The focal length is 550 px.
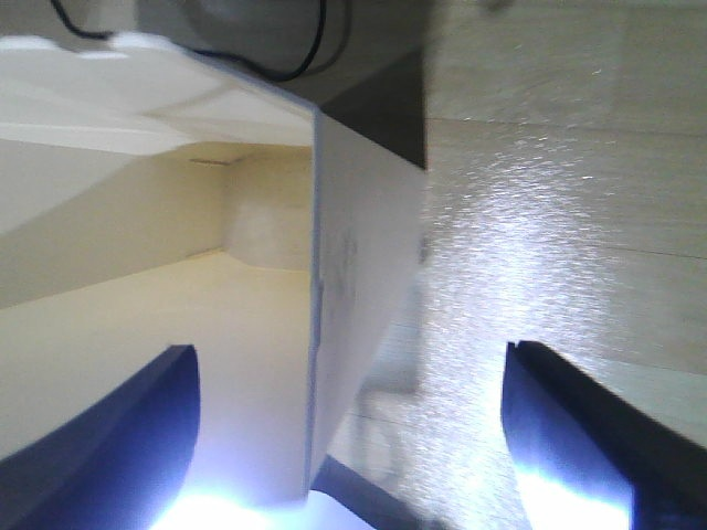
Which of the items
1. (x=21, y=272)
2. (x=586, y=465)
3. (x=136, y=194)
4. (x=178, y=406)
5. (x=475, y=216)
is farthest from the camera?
(x=475, y=216)

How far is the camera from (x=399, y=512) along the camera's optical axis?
0.72 m

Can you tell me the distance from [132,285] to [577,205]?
1.614 ft

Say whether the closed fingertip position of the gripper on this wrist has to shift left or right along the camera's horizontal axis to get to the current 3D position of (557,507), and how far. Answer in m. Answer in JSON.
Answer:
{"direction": "right", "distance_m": 0.031}

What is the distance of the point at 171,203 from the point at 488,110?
14.89 inches

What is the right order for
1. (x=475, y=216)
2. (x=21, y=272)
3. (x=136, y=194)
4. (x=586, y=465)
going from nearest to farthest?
(x=586, y=465), (x=21, y=272), (x=136, y=194), (x=475, y=216)

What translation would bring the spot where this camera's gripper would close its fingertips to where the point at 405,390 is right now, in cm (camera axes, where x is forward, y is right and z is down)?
(58.9, 6.2, 15.6)

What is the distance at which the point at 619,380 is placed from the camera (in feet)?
2.10

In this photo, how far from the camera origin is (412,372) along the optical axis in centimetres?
70.5

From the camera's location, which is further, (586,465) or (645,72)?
(645,72)

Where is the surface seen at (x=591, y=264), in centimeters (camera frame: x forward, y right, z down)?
(63.6, 26.8, 2.0)

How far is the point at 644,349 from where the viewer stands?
62.6 centimetres

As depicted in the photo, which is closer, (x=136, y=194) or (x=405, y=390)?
(x=136, y=194)

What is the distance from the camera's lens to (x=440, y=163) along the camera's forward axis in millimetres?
656

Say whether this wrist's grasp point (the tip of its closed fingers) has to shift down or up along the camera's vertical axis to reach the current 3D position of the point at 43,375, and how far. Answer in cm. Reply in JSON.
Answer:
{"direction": "down", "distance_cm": 5.7}

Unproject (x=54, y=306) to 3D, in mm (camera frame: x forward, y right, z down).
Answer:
(473, -261, 51)

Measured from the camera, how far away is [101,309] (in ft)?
1.58

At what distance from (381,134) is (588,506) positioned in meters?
0.63

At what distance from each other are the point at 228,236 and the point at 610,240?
476mm

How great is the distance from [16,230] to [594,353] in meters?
0.60

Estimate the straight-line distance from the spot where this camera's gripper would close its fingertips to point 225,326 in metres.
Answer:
0.38

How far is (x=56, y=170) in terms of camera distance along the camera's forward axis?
1.468ft

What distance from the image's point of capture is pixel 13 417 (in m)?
0.32

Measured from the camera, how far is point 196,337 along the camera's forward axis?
44.9cm

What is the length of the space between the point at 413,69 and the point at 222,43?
0.26 metres

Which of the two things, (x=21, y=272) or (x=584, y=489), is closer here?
(x=584, y=489)

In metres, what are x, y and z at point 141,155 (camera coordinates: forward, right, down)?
(0.532, -0.210, -0.089)
